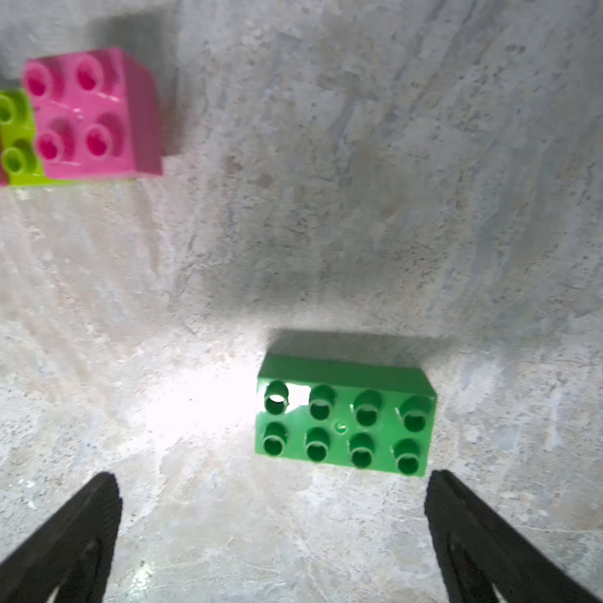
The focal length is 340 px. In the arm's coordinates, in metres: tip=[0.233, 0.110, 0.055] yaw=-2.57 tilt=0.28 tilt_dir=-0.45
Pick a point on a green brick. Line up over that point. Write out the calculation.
Green brick: at (350, 415)
Spot straight below the gripper: (282, 422)
Gap right in the image ≈ 0.025 m
Gap up in the image ≈ 0.004 m
Image right, in the arm's axes = (cos(yaw), sin(yaw)) = (cos(-2.57), sin(-2.57)) = (-0.841, -0.541)
Image up, in the arm's axes = (-sin(yaw), cos(yaw)) = (0.541, -0.841)
Move = gap right * image right + gap up * image up = 0.025 * (-0.841, -0.541) + 0.004 * (0.541, -0.841) = (-0.019, -0.017) m
New position = tip + move = (0.233, 0.110) + (-0.019, -0.017) = (0.214, 0.093) m
Distance to move = sqrt((-0.019)^2 + (-0.017)^2) = 0.025 m
Already lined up (within 0.02 m)? 0.025 >= 0.02, so no
